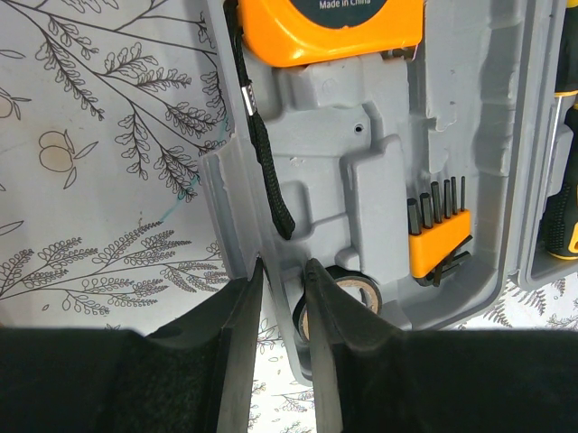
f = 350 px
Swinging the camera left or right: which one points it more at the black-and-yellow screwdriver at pixel (561, 216)?
right
If the gripper sweeps from the far left of the camera view to the far right, does it pass the black-and-yellow screwdriver at pixel (561, 216) before or after passing its current position?
after
